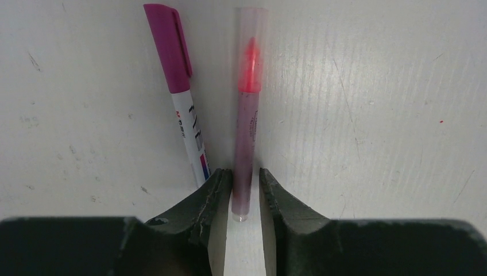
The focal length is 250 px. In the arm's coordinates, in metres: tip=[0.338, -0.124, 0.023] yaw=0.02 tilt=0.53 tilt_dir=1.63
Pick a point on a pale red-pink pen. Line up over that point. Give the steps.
Pale red-pink pen: at (250, 115)
Going straight down, the gripper lands at: (244, 170)
Gap right in the image ≈ 0.003 m
Gap up in the image ≈ 0.035 m
Image right, in the arm's axes = (cos(yaw), sin(yaw)) = (cos(0.02), sin(0.02)) = (1.000, 0.020)
Image up, in the arm's axes = (-sin(yaw), cos(yaw)) = (-0.020, 1.000)
Move = gap right · image right + gap up · image up = 0.003 · (1.000, 0.020) + 0.035 · (-0.020, 1.000) = (0.002, 0.035) m
New position = tip + move = (0.338, -0.124) + (0.002, 0.035) = (0.340, -0.089) m
Length of the move = √(0.002² + 0.035²) = 0.035 m
Lined up before moving (within 0.02 m)? 0.035 ≥ 0.02, so no
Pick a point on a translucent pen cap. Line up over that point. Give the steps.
Translucent pen cap: at (252, 31)
Going straight down, the gripper lands at: (244, 170)
Gap right in the image ≈ 0.005 m
Gap up in the image ≈ 0.077 m
Image right, in the arm's axes = (cos(yaw), sin(yaw)) = (cos(0.02), sin(0.02)) = (1.000, 0.020)
Image up, in the arm's axes = (-sin(yaw), cos(yaw)) = (-0.020, 1.000)
Move = gap right · image right + gap up · image up = 0.005 · (1.000, 0.020) + 0.077 · (-0.020, 1.000) = (0.003, 0.077) m
New position = tip + move = (0.338, -0.124) + (0.003, 0.077) = (0.341, -0.047) m
Length of the move = √(0.003² + 0.077²) = 0.077 m
Lined up before moving (within 0.02 m)? 0.077 ≥ 0.02, so no
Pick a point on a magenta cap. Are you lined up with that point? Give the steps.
Magenta cap: at (169, 54)
Going straight down, the gripper lands at: (244, 170)
Gap right in the image ≈ -0.036 m
Gap up in the image ≈ 0.066 m
Image right, in the arm's axes = (cos(yaw), sin(yaw)) = (cos(0.02), sin(0.02)) = (1.000, 0.020)
Image up, in the arm's axes = (-sin(yaw), cos(yaw)) = (-0.020, 1.000)
Move = gap right · image right + gap up · image up = -0.036 · (1.000, 0.020) + 0.066 · (-0.020, 1.000) = (-0.037, 0.065) m
New position = tip + move = (0.338, -0.124) + (-0.037, 0.065) = (0.301, -0.059) m
Length of the move = √((-0.037)² + 0.065²) = 0.075 m
Lined up (within 0.02 m)? 0.075 ≥ 0.02, so no
